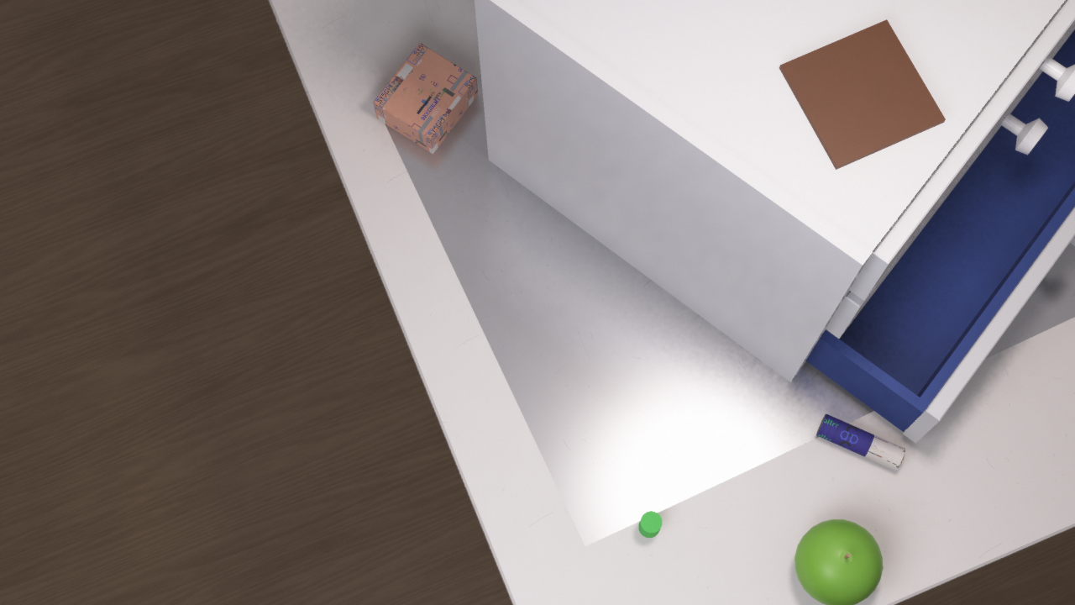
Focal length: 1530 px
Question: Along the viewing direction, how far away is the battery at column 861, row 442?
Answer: 115.2 centimetres

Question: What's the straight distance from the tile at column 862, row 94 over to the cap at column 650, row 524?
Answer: 36.4 centimetres

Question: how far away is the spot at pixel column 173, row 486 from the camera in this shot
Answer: 193.7 centimetres

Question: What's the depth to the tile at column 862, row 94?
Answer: 94.6 centimetres

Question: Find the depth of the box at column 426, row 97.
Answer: 122.3 centimetres

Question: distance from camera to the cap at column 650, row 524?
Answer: 112.7 centimetres

